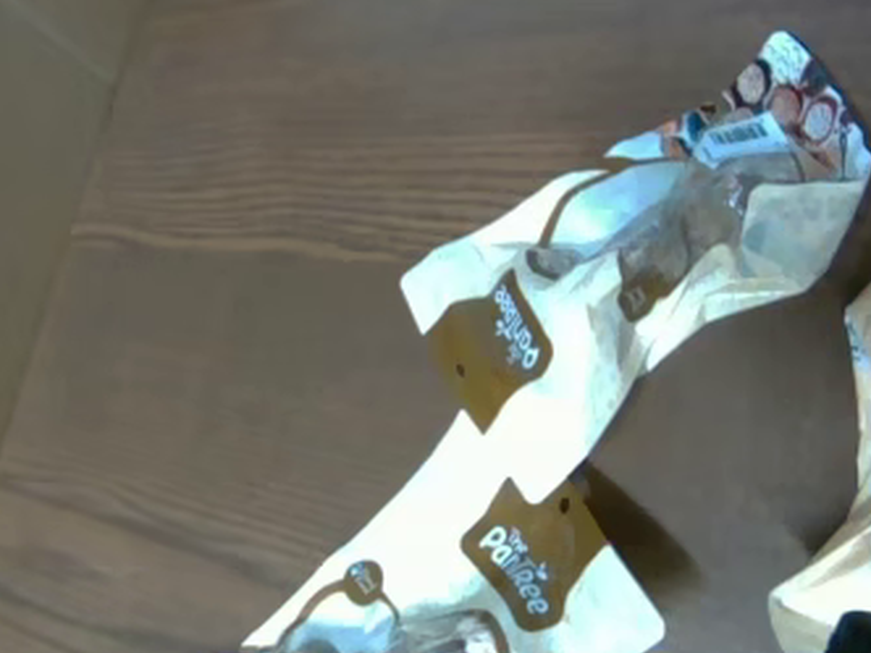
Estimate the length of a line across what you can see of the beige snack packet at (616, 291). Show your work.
Physical size ≈ 21.0 cm
Edges: (456, 394), (861, 135)
Size in pixels = √((861 - 456)² + (394 - 135)²) = 481 px
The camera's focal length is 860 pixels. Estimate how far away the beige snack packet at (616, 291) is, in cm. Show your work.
Distance from the camera = focal length · physical size / size in pixels = 860 · 21.0 / 481 = 37.5 cm
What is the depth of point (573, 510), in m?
0.382
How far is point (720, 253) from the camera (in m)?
0.375
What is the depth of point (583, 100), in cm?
46.6
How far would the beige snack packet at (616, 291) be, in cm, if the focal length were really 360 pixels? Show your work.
Distance from the camera = focal length · physical size / size in pixels = 360 · 21.0 / 481 = 15.7 cm
